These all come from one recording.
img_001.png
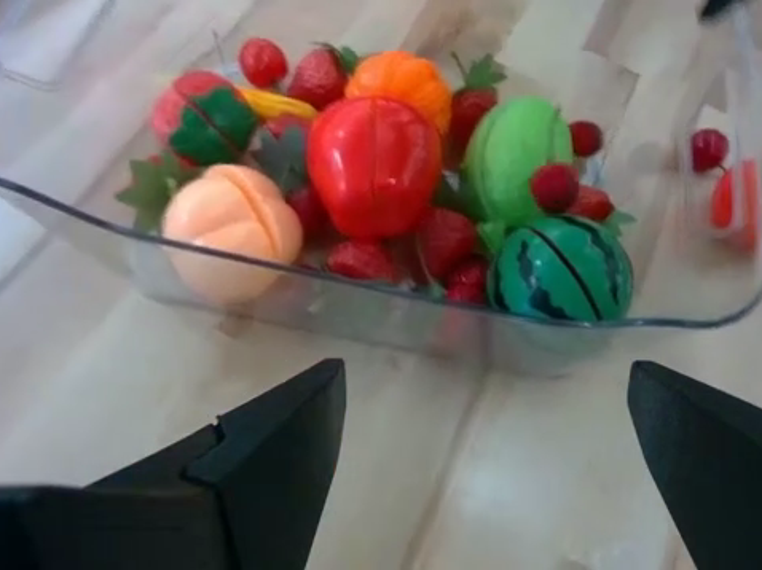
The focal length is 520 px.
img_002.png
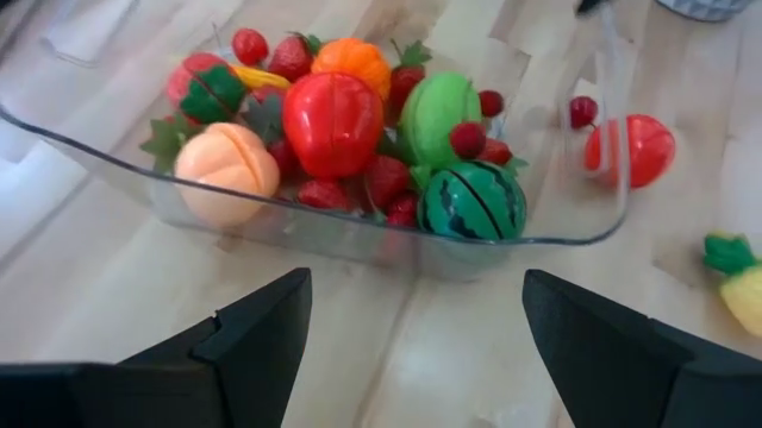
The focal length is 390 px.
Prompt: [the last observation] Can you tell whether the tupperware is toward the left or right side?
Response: left

